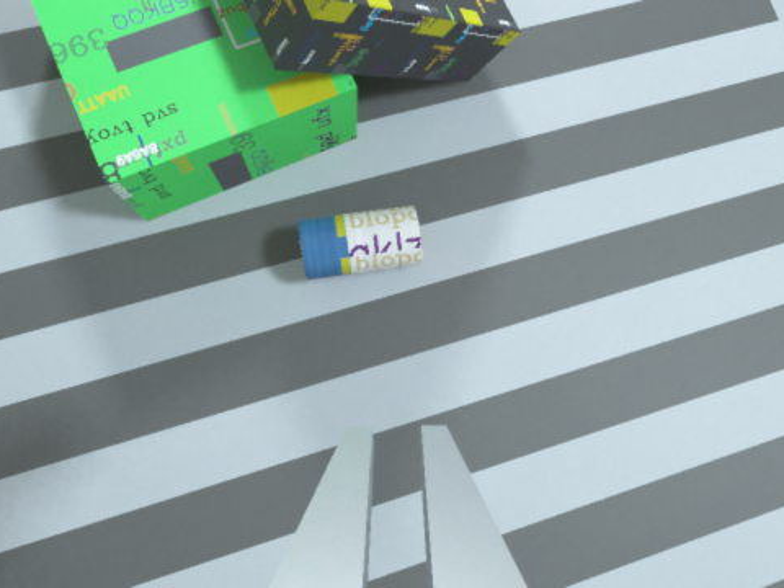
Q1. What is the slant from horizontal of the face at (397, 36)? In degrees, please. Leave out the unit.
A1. 90

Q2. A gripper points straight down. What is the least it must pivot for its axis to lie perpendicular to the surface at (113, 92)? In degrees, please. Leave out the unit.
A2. 0

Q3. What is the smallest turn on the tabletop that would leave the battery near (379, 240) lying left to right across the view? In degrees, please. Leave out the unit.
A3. 9

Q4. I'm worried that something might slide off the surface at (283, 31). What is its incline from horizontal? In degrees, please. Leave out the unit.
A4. 53

